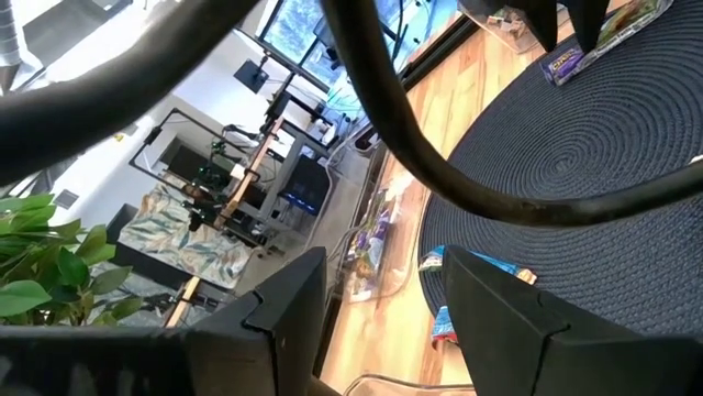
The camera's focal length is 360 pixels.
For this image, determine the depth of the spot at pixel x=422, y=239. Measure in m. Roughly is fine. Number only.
0.45
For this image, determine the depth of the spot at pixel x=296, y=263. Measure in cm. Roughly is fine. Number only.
9
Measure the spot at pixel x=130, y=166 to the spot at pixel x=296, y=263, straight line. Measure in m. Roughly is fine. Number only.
4.43
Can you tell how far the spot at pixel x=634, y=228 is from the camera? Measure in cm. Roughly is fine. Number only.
25
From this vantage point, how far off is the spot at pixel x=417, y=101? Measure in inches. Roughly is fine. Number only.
28
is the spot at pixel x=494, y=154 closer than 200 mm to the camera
nope
